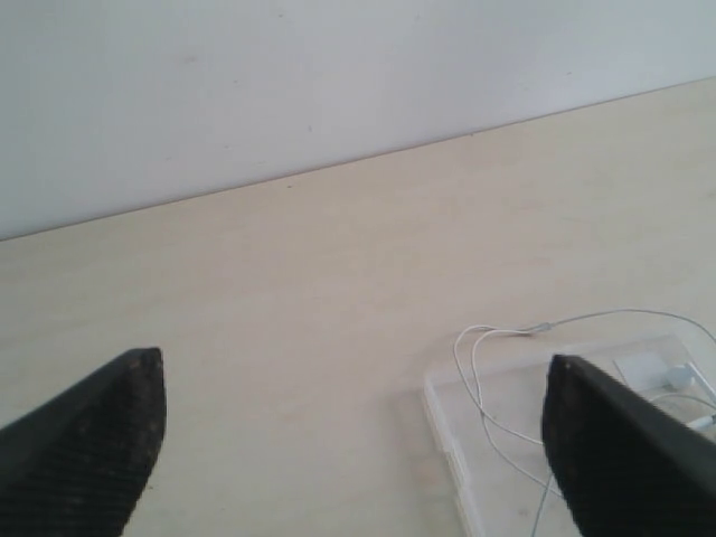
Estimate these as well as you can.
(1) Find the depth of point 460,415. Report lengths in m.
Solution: 0.351m
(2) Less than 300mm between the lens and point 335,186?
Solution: No
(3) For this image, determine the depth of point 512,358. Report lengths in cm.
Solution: 37.6cm
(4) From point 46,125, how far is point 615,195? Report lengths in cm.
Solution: 45.0cm
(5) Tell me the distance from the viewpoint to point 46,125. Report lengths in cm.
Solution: 39.0cm
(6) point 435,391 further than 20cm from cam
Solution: Yes
